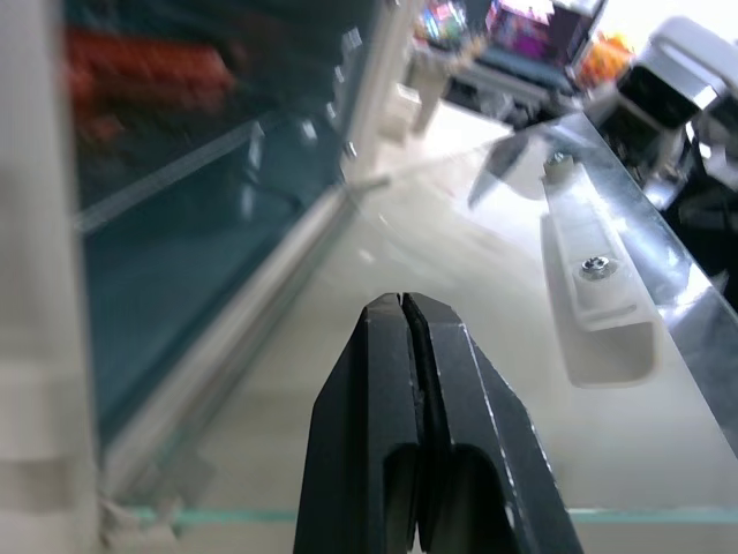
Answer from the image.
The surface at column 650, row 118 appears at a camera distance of 242 mm.
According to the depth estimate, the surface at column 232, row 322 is 222 mm from the camera.
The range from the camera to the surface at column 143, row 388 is 178 mm.
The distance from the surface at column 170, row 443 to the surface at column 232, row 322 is 69 mm.
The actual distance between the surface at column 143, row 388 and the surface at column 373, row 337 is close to 141 mm.
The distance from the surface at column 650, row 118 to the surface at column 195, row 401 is 267 mm.
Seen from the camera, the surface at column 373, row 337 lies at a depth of 74 mm.
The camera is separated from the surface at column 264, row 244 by 288 mm.
